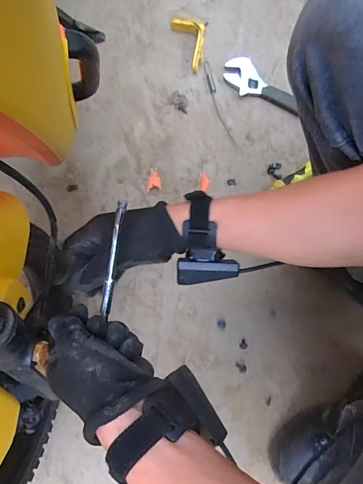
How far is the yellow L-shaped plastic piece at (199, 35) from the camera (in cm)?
72.9
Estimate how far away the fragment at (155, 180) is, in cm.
68.0
